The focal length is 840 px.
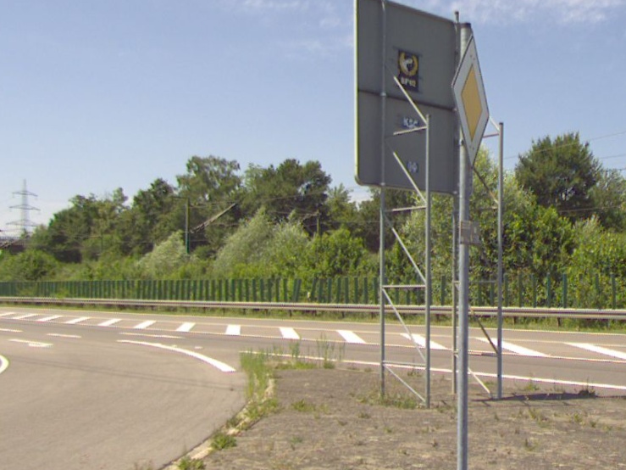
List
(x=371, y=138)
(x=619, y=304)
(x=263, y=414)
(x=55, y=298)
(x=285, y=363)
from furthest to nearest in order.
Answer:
(x=55, y=298) → (x=619, y=304) → (x=285, y=363) → (x=371, y=138) → (x=263, y=414)

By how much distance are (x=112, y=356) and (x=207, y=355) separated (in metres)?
2.52

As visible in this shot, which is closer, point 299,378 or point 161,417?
point 161,417

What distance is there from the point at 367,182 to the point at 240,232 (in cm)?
4237

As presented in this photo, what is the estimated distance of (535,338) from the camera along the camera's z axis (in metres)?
24.1

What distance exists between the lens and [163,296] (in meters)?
51.4

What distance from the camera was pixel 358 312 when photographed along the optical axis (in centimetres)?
3815

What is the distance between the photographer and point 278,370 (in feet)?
53.7

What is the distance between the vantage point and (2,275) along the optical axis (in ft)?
257

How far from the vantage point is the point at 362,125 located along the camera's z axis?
11583 millimetres

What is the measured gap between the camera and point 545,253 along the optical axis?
33.1 metres

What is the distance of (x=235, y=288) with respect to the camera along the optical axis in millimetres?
49959

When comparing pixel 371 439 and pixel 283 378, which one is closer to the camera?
pixel 371 439

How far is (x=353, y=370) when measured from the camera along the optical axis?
16448 mm

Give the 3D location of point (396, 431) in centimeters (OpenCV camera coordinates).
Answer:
(85, 194, 852)

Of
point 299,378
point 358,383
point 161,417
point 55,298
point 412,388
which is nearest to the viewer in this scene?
point 161,417

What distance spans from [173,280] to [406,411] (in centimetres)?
4670

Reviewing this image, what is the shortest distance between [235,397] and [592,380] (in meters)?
6.52

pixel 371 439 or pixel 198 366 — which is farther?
pixel 198 366

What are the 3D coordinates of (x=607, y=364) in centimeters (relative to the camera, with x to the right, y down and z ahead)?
(624, 262, 1711)

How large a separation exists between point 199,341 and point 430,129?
17.8 m

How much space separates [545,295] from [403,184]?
72.1 ft

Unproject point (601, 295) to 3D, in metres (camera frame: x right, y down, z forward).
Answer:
(9.80, 1.95, 27.69)
